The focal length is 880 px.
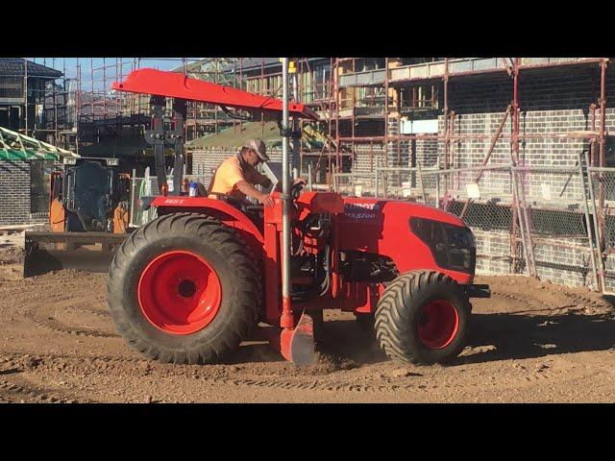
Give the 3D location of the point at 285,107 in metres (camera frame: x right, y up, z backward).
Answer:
(-0.19, 1.07, -7.61)

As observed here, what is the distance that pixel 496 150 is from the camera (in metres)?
22.5

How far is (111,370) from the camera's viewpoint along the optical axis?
770 cm

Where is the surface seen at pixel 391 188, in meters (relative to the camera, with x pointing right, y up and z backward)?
(2.19, 1.09, -22.83)

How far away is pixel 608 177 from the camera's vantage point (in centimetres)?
1741

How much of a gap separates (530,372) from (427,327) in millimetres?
1020

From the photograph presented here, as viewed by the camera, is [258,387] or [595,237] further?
[595,237]

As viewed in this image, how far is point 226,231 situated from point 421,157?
18.7 meters

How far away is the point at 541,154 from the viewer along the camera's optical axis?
69.6ft

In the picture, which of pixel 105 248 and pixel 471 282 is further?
pixel 105 248

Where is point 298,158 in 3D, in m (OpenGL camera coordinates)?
(-0.09, 0.70, -8.54)

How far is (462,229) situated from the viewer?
873 cm

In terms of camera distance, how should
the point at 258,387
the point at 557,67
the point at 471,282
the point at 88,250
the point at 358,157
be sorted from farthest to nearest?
the point at 358,157 > the point at 557,67 > the point at 88,250 > the point at 471,282 > the point at 258,387

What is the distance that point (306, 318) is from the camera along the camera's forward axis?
787cm

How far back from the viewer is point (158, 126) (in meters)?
8.20

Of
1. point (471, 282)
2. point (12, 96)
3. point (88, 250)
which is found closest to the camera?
point (471, 282)

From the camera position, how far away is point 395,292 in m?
8.03

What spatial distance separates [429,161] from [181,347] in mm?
18785

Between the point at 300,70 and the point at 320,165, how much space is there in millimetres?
5383

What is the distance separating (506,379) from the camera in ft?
25.2

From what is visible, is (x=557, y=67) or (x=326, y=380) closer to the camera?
(x=326, y=380)

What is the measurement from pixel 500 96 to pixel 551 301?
11.4m

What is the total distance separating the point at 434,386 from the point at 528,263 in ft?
26.9
